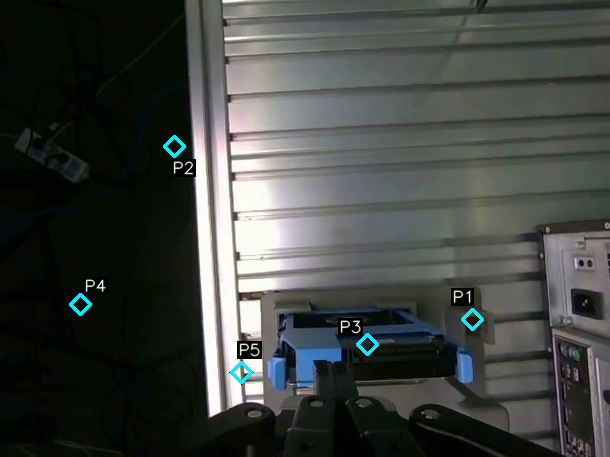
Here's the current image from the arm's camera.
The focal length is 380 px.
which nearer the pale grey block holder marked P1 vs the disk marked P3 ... the disk
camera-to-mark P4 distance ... 117 centimeters
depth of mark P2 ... 120 centimeters
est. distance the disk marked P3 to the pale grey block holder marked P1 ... 17 centimeters
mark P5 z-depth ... 37 centimeters
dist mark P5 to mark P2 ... 99 centimeters
